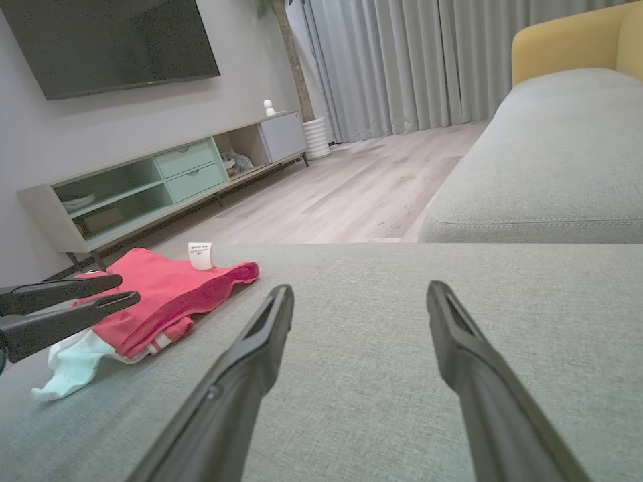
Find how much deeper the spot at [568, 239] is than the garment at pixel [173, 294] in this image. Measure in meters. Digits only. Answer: 0.068
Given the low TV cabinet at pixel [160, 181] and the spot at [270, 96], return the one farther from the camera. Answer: spot at [270, 96]
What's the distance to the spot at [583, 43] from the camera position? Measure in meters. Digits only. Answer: 1.908
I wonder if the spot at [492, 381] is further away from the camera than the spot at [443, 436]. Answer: no
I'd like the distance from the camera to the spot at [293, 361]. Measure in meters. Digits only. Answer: 0.229
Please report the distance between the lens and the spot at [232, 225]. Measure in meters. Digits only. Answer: 2.058
